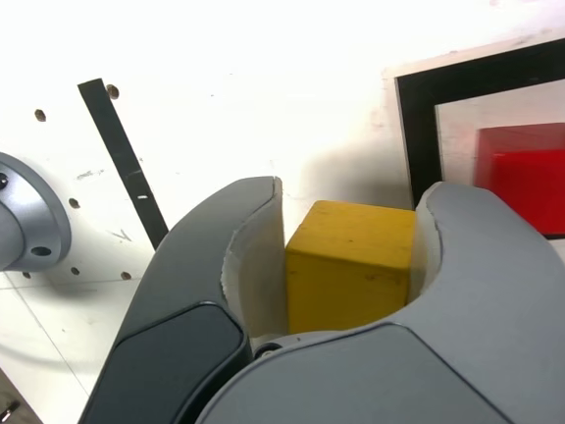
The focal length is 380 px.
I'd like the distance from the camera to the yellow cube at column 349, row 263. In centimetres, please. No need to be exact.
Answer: approximately 12 centimetres
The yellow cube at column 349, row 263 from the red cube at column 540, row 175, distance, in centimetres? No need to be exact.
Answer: approximately 10 centimetres
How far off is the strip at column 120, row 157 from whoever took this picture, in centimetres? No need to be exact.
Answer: approximately 26 centimetres
